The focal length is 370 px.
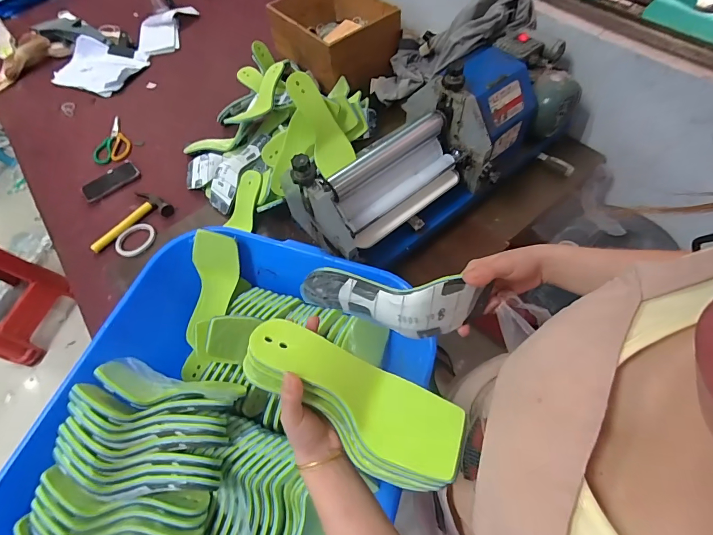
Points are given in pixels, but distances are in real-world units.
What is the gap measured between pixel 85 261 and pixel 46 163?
401mm

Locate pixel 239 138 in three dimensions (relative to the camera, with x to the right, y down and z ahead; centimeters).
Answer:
(-31.1, -34.2, 95.8)

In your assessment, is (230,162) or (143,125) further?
(143,125)

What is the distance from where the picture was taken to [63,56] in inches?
50.89

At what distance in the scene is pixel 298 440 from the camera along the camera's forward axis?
0.381 metres

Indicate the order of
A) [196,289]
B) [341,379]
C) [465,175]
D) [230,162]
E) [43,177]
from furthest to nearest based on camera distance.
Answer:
[43,177] > [230,162] > [465,175] > [196,289] > [341,379]

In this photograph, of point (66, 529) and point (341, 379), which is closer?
point (341, 379)

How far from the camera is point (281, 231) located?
883mm

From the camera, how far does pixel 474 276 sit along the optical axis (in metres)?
0.404

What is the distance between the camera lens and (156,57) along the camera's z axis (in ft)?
4.138

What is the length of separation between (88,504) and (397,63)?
3.999 ft

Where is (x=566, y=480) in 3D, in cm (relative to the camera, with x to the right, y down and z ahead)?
(11.9, 12.1, 21.3)

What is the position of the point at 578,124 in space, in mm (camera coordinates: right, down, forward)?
(556, -359, 918)

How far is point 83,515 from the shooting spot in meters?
0.506

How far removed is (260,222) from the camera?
0.877 metres

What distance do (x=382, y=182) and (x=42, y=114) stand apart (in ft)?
3.868

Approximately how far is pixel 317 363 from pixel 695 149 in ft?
3.062

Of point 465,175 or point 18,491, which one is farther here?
point 465,175

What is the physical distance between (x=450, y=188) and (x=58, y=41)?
1.495 meters

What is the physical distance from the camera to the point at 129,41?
1.299 m

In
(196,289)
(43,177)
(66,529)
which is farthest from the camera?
(43,177)

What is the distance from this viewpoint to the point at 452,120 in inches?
28.89

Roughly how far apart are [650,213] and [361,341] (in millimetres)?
824
